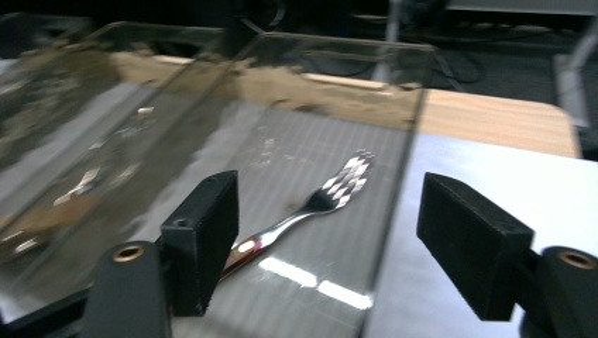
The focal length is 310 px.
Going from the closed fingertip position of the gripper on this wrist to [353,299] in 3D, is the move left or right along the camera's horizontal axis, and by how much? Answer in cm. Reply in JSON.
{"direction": "right", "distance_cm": 2.6}

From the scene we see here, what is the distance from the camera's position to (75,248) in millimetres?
196

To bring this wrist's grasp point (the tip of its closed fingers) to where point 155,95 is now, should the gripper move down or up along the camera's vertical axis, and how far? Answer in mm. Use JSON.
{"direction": "up", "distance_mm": 66}

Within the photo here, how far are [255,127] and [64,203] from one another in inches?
6.68

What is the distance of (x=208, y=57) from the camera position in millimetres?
278

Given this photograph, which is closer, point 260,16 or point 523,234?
point 523,234

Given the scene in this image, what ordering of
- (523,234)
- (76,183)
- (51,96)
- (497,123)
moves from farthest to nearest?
(51,96)
(497,123)
(76,183)
(523,234)

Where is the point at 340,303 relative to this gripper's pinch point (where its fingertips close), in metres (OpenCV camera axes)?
(0.018, 0.076, 0.079)

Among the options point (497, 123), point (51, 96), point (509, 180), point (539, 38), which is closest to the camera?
point (509, 180)

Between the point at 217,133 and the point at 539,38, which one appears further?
the point at 539,38

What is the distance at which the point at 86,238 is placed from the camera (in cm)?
19.6

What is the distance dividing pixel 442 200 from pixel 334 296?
13.1 centimetres

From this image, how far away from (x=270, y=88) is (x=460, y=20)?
5.441 feet

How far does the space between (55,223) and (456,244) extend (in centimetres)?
22.0

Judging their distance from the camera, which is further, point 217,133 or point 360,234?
point 217,133

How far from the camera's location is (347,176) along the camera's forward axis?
0.834 ft

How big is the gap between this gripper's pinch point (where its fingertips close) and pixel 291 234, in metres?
0.122

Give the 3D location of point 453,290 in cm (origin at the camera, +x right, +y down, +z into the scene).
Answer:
(9.6, 7.5, 18.8)

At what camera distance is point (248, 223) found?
0.238 meters

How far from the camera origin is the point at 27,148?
1.051 feet

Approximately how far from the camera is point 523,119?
11.58 inches

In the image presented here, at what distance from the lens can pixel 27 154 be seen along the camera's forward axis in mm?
322

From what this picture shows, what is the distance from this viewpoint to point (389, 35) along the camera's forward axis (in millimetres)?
1620

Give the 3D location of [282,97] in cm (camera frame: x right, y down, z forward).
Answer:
(-1.6, -7.7, 32.6)

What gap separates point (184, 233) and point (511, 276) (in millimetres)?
73

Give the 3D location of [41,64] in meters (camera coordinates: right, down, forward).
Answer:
(-0.268, -0.111, 0.318)

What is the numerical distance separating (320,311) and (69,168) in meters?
0.180
